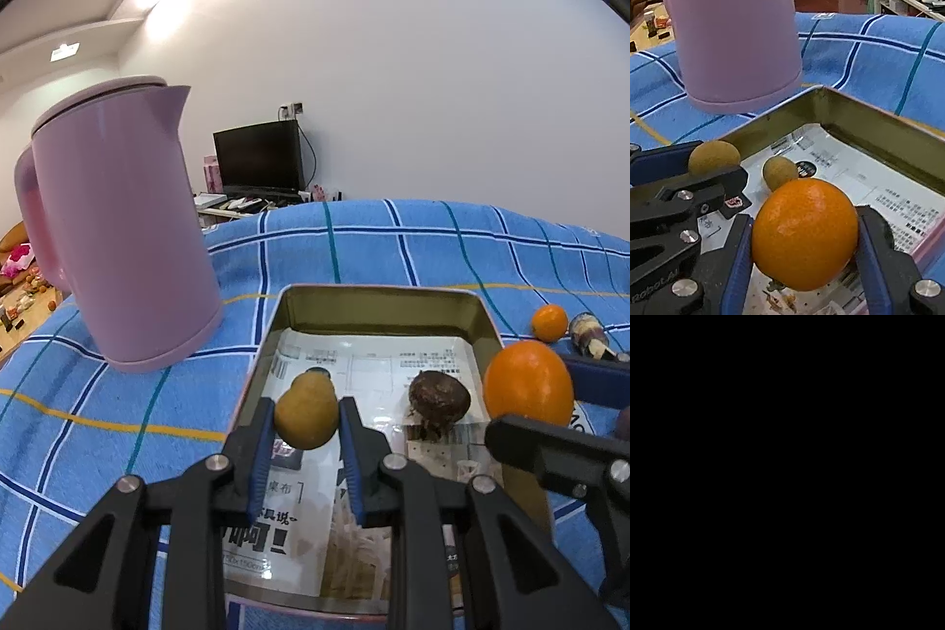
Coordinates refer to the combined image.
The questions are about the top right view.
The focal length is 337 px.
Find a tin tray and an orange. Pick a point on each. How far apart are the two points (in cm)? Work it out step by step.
Tin tray: pixel (936, 143), depth: about 20.9 cm
Orange: pixel (806, 233), depth: about 10.2 cm
Gap across the image: about 9.0 cm
Depth gap = 20.9 - 10.2 = 10.7 cm
Distance = sqrt(gap across the image^2 + depth gap^2) = sqrt(9.0^2 + 10.7^2) = 14.0 cm
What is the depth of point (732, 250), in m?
0.094
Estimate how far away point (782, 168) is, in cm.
23.3
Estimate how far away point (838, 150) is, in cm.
27.4
